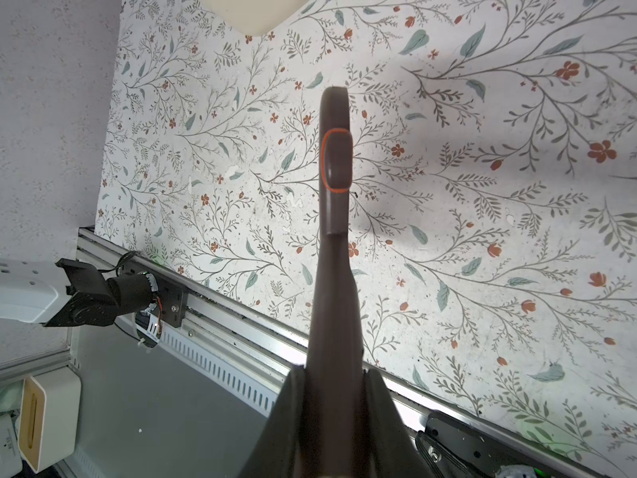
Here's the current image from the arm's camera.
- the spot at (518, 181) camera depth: 246 millimetres
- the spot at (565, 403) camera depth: 230 millimetres
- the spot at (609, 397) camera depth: 215 millimetres
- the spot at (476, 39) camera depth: 263 millimetres
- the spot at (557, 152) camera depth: 231 millimetres
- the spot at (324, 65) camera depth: 351 millimetres
